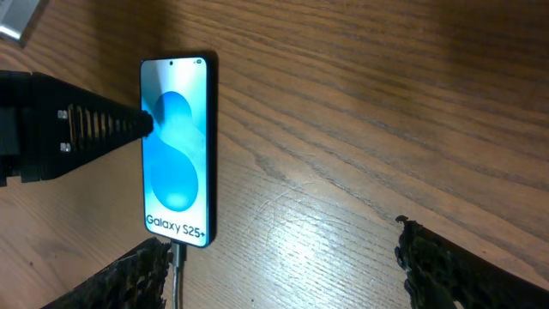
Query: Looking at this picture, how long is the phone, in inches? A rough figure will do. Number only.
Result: 6
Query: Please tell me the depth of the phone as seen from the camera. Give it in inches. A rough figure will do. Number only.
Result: 9
